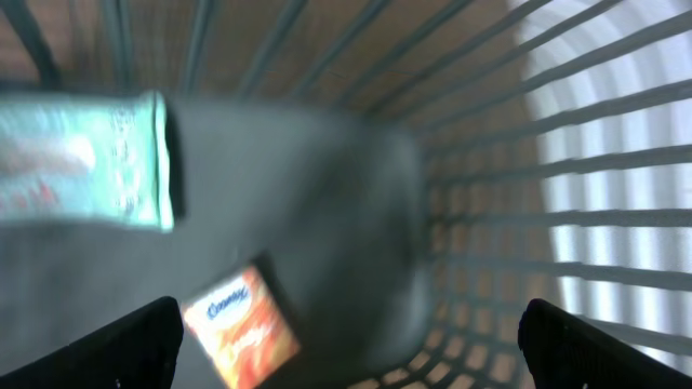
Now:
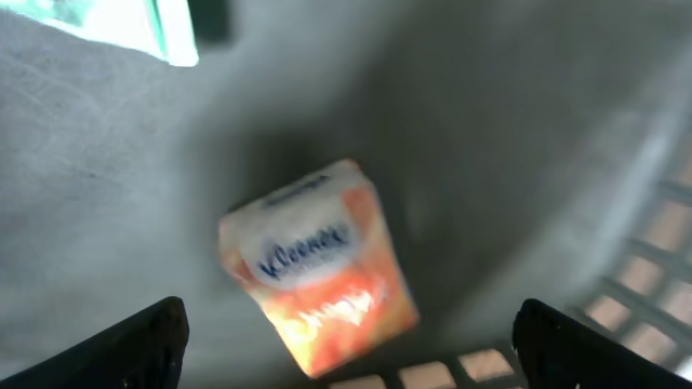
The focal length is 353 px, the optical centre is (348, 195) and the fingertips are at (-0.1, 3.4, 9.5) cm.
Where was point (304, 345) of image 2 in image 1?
[231, 368]
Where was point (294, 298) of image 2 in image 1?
[224, 333]
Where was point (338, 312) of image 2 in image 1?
[248, 342]
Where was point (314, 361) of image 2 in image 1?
[238, 381]
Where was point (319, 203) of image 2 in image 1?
[232, 280]
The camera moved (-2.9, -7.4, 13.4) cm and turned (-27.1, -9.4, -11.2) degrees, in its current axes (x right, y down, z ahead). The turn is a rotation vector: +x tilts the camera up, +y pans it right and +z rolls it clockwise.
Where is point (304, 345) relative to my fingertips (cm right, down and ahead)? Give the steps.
Match in image 1: (231, 368)
Lens distortion: small
Corrected for the turn = (231, 368) rotated by (27.1, 9.4, 11.2) degrees = (289, 170)
Shift in y = 170 - 345 = -175 px
Pixels from centre = 170 - 195 = -25 px
Depth = (focal length · move down - pixels from centre · move ahead) / shift = (353 · (-7.4) - (-25) · 13.4) / (-175) = (-2612.2 - (-335)) / (-175) = -2277.2 / (-175) = 13.0 cm
Right of the camera = (x - centre x) · depth / focal length = (304 - 348) · 13.0 / 353 = -1.6 cm
Down from the camera = (y - centre y) · depth / focal length = (345 - 195) · 13.0 / 353 = 5.5 cm
Offset = (right, down, depth) - fingertips = (-1.6, 5.5, 13.0) - (-0.1, 3.4, 9.5) = (-1.5, 2.1, 3.5) cm
Would the fingertips close on that exact spot? no
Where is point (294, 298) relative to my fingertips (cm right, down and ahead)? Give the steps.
Match in image 1: (224, 333)
Lens distortion: small
Corrected for the turn = (224, 333) rotated by (27.1, 9.4, 11.2) degrees = (285, 140)
Shift in y = 140 - 298 = -158 px
Pixels from centre = 140 - 195 = -55 px
Depth = (focal length · move down - pixels from centre · move ahead) / shift = (353 · (-7.4) - (-55) · 13.4) / (-158) = (-2612.2 - (-737)) / (-158) = -1875.2 / (-158) = 11.9 cm
Right of the camera = (x - centre x) · depth / focal length = (294 - 348) · 11.9 / 353 = -1.8 cm
Down from the camera = (y - centre y) · depth / focal length = (298 - 195) · 11.9 / 353 = 3.5 cm
Offset = (right, down, depth) - fingertips = (-1.8, 3.5, 11.9) - (-0.1, 3.4, 9.5) = (-1.7, 0.1, 2.4) cm
Would the fingertips close on that exact spot? no
